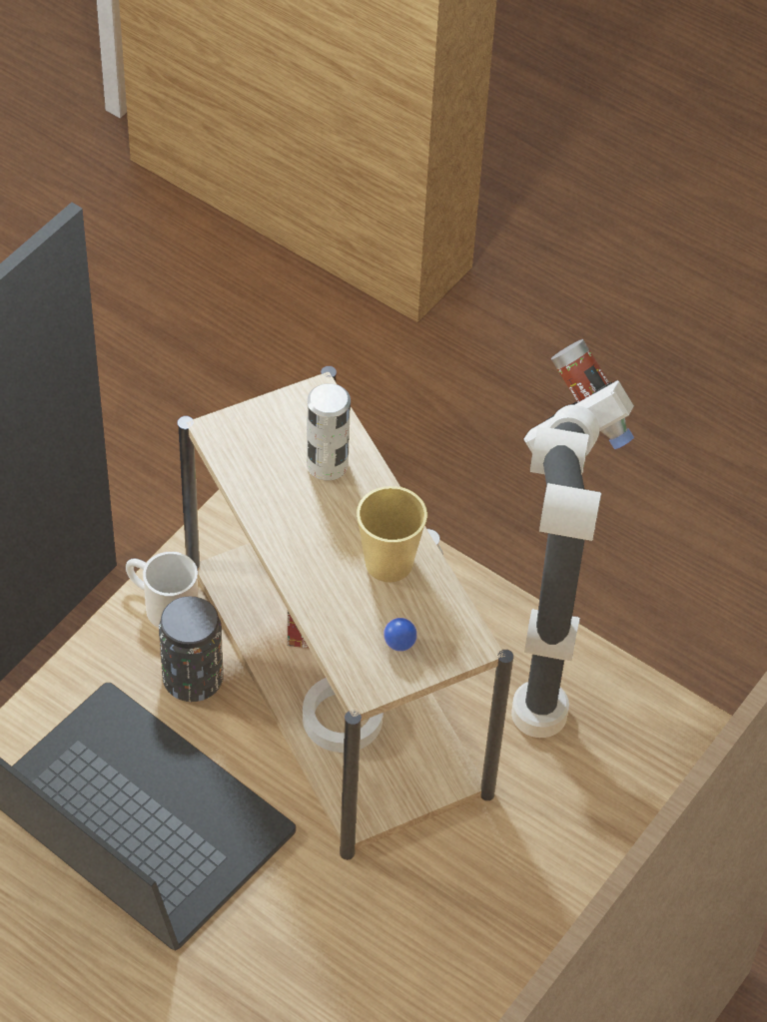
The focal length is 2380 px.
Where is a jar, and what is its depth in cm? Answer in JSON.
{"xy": [191, 649], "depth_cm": 307.9}
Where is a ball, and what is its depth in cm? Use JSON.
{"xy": [400, 634], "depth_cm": 281.7}
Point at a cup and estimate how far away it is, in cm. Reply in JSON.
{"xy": [390, 531], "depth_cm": 292.1}
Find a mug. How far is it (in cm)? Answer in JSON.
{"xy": [164, 581], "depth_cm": 326.8}
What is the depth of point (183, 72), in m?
4.359
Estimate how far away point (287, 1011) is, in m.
2.913
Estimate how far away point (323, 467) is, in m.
2.972
